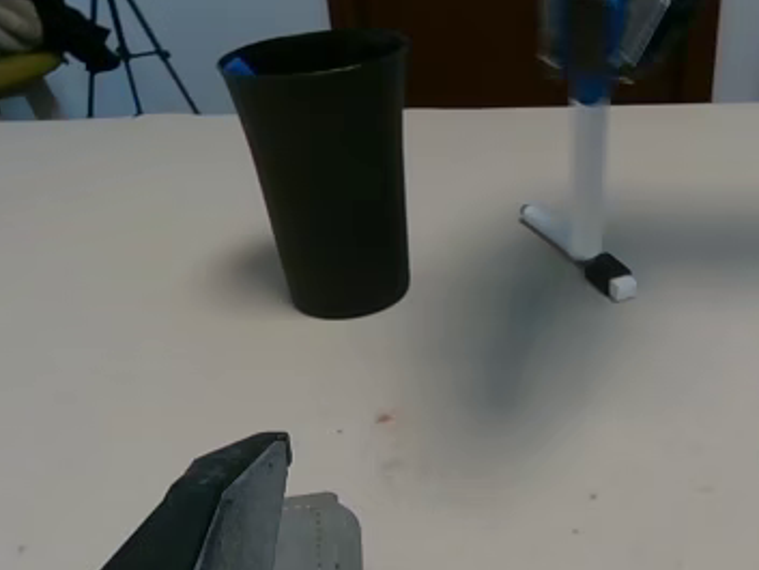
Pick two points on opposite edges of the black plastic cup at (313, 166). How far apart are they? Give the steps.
True size ≈ 13.2 cm
Endpoints: (312, 33), (315, 315)
Apparent size = √((315 - 312)² + (315 - 33)²) = 282 px
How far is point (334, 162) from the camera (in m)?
0.35
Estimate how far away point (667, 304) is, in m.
0.38
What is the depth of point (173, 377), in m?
0.36
